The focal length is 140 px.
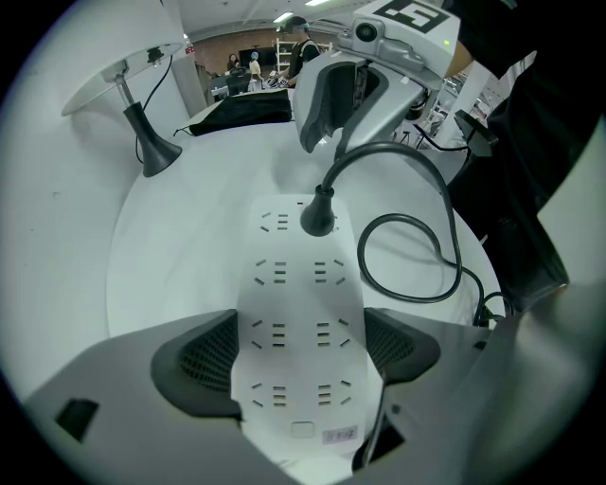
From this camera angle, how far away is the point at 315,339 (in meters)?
0.08

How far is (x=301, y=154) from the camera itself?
7.99 inches

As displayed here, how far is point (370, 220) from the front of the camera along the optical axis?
15.6 centimetres

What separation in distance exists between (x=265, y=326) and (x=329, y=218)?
8.1 cm

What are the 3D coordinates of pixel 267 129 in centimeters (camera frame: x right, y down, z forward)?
(-7.5, -23.1, 24.1)

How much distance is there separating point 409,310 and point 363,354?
0.08m

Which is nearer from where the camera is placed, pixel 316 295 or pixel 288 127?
pixel 316 295

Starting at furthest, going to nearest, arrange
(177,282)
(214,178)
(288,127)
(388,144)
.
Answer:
(288,127), (214,178), (177,282), (388,144)

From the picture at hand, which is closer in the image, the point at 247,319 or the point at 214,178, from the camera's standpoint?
the point at 247,319

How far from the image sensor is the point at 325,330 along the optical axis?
7.9cm

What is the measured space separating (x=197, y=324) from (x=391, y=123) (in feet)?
0.53

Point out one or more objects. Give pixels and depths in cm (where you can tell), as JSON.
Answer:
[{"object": "strip", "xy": [299, 274], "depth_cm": 9.3}, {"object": "white table", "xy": [161, 255]}, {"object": "black plug", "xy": [318, 219], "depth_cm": 9.6}]

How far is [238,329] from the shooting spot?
0.08 metres

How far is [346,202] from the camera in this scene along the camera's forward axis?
165 millimetres

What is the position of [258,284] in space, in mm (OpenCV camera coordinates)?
(-30, 28, 89)

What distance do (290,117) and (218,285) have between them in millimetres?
342

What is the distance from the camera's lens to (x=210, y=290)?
0.375ft

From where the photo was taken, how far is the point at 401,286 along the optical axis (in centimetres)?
12.5
